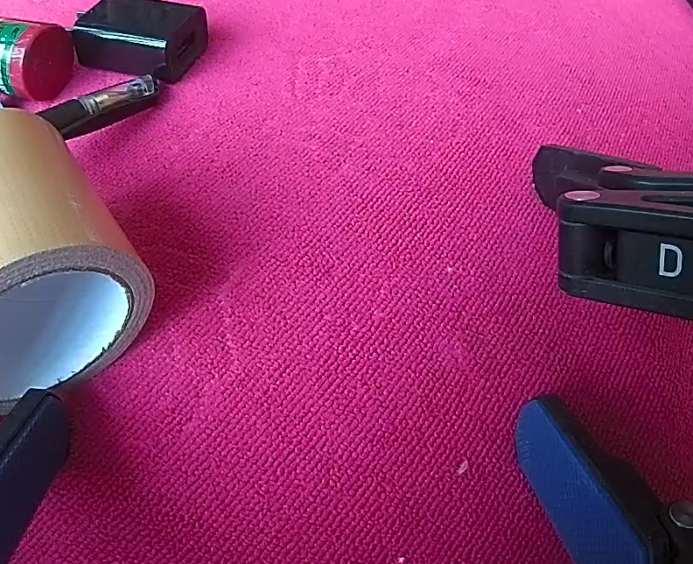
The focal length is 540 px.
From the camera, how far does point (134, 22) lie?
6.38 inches

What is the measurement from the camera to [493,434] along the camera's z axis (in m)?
0.125

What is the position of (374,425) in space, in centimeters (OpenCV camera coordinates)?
(0.7, 3.3, 12.3)

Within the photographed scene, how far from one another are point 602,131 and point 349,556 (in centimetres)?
17.9

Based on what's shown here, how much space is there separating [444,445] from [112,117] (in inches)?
5.24

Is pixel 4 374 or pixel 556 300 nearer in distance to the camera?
pixel 4 374

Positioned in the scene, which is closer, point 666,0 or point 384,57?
point 384,57

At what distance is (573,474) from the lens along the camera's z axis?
0.088 m

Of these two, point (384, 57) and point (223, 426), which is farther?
point (384, 57)

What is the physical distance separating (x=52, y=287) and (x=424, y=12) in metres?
0.194

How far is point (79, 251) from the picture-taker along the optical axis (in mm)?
93

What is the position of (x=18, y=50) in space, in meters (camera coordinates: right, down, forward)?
(-0.107, -0.076, 0.142)

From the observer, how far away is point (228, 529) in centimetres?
10.5

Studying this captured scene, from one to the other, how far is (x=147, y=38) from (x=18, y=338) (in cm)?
11.0

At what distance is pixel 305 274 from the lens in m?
0.141

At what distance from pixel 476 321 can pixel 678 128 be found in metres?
0.160

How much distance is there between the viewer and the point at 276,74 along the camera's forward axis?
18.1 cm

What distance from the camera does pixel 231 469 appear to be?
0.112 metres

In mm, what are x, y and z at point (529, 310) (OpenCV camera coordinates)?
(51, 8, 145)

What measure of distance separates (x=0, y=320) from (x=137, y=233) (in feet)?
0.162

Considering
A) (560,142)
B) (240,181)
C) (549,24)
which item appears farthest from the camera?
(549,24)

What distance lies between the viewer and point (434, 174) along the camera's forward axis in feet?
0.545

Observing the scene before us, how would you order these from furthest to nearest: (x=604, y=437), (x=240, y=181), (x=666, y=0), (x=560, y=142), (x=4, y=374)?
(x=666, y=0) → (x=560, y=142) → (x=240, y=181) → (x=604, y=437) → (x=4, y=374)
